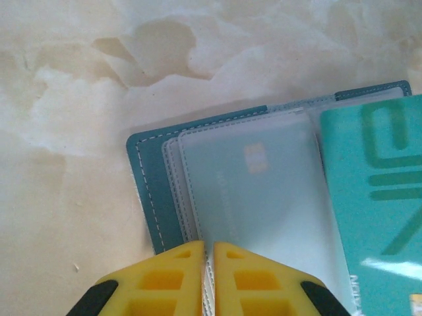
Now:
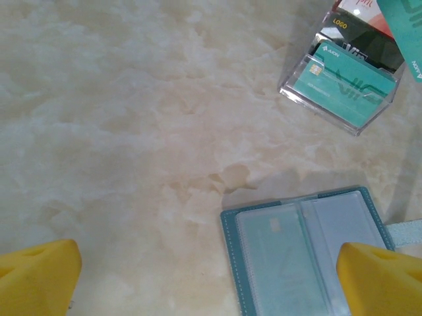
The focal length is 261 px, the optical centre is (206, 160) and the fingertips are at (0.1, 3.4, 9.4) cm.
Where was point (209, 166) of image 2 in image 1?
[97, 20]
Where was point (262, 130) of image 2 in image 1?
out of view
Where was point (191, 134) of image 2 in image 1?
out of view
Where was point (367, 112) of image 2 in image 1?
out of view
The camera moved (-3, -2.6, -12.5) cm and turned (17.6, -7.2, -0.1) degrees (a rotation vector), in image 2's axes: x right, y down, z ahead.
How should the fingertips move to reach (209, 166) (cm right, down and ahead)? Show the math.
In image 1: (97, 20)
Lens distortion: small
With the camera's turn undone = (97, 20) rotated by (-17.6, 7.2, 0.1) degrees = (143, 114)
Shift in x = 143 − 209 = -66 px
Pixels from centre = 143 − 206 = -63 px
Depth = (focal length × move right − pixels from centre × move ahead) / shift = (261 × (-3) − (-63) × (-12.5)) / (-66) = (-783 − 787.5) / (-66) = -1570.5 / (-66) = 23.8 cm
Right of the camera = (x − centre x) × depth / focal length = (209 − 206) × 23.8 / 261 = 0.3 cm
Down from the camera = (y − centre y) × depth / focal length = (166 − 160) × 23.8 / 261 = 0.5 cm
From the fingertips = (right, down, depth) − fingertips = (0.3, 0.5, 23.8) − (0.1, 3.4, 9.4) = (0.2, -2.9, 14.4) cm
If I closed now, would that point be between the fingertips? no
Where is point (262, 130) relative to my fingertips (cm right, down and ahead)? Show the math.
In image 1: out of view, so can't triangulate
Depth by eye ≈ 26.6 cm
Right of the camera = (x − centre x) × depth / focal length = (262 − 206) × 26.6 / 261 = 5.7 cm
Down from the camera = (y − centre y) × depth / focal length = (130 − 160) × 26.6 / 261 = -3.1 cm
From the fingertips = (right, down, depth) − fingertips = (5.7, -3.1, 26.6) − (0.1, 3.4, 9.4) = (5.6, -6.5, 17.2) cm
If I closed now, would that point be between the fingertips? no
